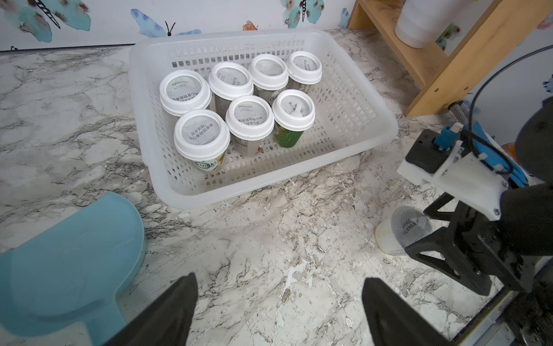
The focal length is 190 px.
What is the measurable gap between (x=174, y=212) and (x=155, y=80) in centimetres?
18.5

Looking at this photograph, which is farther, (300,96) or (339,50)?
(339,50)

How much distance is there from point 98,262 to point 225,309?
16.9 centimetres

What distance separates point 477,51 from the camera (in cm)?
37.3

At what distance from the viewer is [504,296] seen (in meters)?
0.318

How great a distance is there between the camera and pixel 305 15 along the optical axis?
555 millimetres

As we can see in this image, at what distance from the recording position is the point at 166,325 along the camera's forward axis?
0.071 m

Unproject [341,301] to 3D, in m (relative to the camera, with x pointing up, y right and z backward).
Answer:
(-0.168, 0.090, -0.278)

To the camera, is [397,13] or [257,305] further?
[397,13]

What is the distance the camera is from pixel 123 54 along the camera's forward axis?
1.340 ft

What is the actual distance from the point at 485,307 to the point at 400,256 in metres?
0.149

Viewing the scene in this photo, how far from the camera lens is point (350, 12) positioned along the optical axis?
605 millimetres

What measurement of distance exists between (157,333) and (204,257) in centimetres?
22.0

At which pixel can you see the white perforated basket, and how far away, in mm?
(237, 185), 210 mm

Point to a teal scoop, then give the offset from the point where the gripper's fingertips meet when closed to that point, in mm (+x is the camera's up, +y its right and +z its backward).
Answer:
(68, 248), offset (-35, -266, -148)

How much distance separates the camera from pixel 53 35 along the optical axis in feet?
1.252

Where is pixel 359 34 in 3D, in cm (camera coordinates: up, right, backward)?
(43.7, 26.5, -63.5)

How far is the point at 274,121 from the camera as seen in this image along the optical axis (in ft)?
1.023

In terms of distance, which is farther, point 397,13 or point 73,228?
point 397,13
